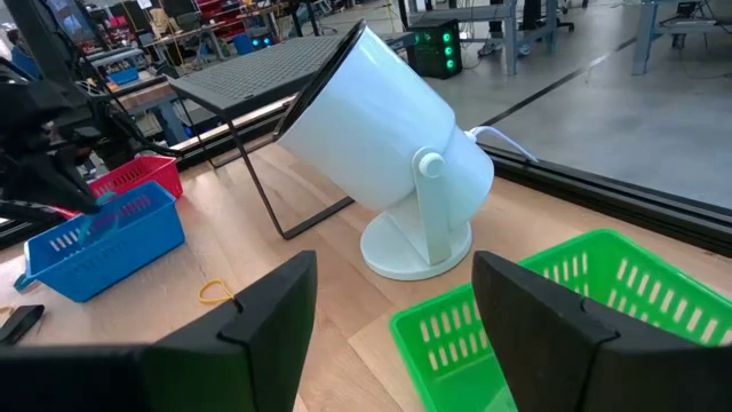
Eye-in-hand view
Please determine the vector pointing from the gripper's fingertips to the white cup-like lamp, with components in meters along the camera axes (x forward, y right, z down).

0.125, -0.009, -0.069

